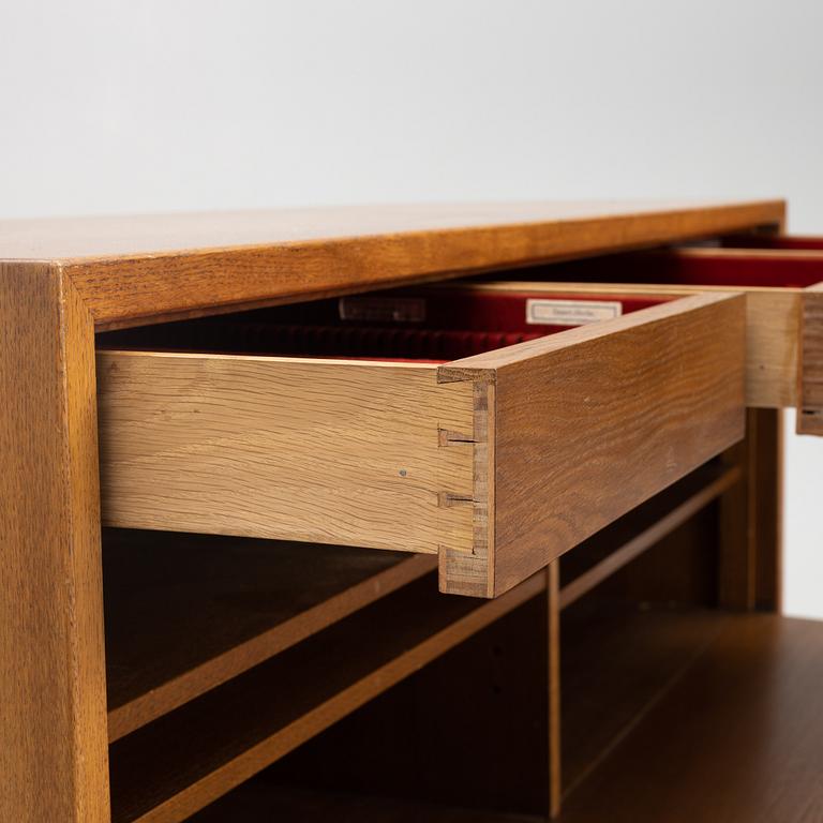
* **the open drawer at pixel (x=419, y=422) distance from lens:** 1485 millimetres
